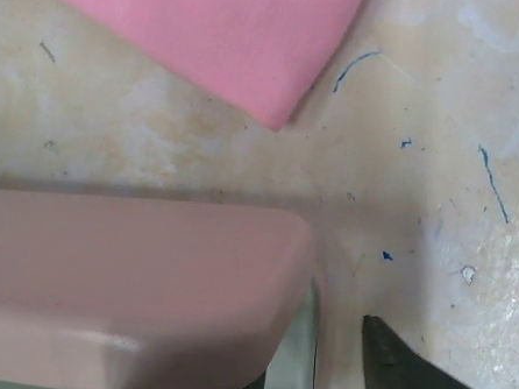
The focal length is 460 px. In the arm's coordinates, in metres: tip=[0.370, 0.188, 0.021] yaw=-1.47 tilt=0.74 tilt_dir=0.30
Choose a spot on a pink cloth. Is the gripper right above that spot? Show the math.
Pink cloth: at (251, 40)
Where the gripper would land: (318, 322)
Offset right in the picture ≈ -0.016 m
Offset up in the picture ≈ 0.083 m
Picture right, in the arm's axes = (cos(yaw), sin(yaw)) = (cos(-1.47), sin(-1.47)) = (0.101, -0.995)
Picture up, in the arm's axes = (-sin(yaw), cos(yaw)) = (0.995, 0.101)
Move = offset right · picture right + offset up · picture up = -0.016 · (0.101, -0.995) + 0.083 · (0.995, 0.101) = (0.081, 0.024) m
New position = tip + move = (0.370, 0.188) + (0.081, 0.024) = (0.451, 0.212) m
Distance to move = √(0.081² + 0.024²) = 0.084 m
Lined up (within 0.02 m)? 0.084 ≥ 0.02, so no
